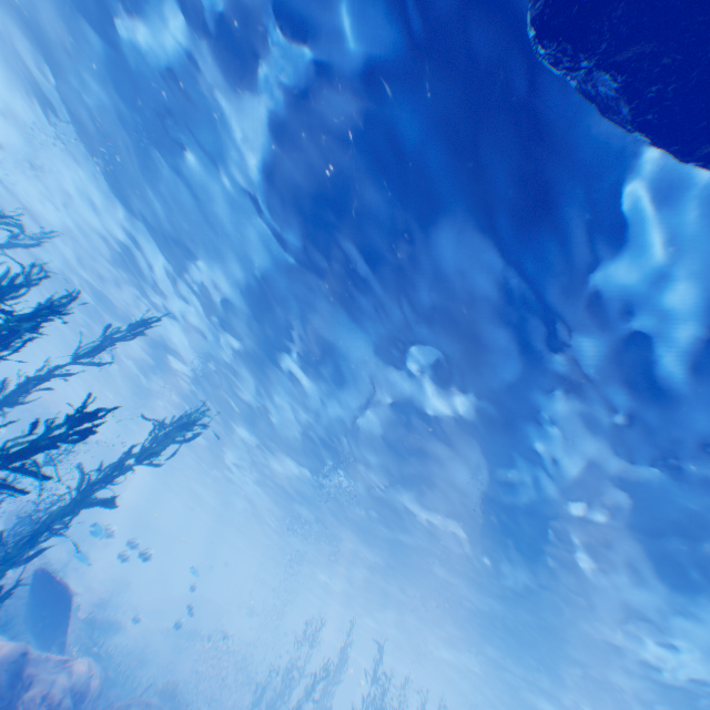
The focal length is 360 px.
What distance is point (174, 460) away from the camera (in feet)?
134

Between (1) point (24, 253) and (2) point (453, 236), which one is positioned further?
(1) point (24, 253)

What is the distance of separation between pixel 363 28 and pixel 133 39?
24.6 ft

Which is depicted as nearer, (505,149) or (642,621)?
(505,149)

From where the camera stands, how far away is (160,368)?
25.1m

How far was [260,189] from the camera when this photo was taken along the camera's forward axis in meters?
10.9

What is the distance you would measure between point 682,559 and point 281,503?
25.0 meters

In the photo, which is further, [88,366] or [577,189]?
[88,366]

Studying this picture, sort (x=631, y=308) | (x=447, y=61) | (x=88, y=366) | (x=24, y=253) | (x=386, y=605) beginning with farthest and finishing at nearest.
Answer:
(x=88, y=366), (x=386, y=605), (x=24, y=253), (x=631, y=308), (x=447, y=61)

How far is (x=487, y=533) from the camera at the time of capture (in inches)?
622

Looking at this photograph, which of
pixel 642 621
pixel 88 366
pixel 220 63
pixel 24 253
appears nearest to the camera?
pixel 220 63

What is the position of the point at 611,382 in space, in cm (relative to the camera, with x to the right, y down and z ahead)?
(638, 68, 882)

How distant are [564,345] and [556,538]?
29.4 ft

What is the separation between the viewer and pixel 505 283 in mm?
8734

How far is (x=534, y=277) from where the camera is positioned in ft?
27.2

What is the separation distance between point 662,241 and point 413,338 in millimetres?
6301

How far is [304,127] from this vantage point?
9.02 meters

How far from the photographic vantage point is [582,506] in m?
11.8

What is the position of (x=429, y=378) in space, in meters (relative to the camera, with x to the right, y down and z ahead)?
(2.53, 0.81, 11.99)

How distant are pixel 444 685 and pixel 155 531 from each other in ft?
133

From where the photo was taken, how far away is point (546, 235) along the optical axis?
766 cm

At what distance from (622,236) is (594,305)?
1.58 m

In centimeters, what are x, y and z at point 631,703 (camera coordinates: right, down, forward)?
(1429, 1801, 1833)
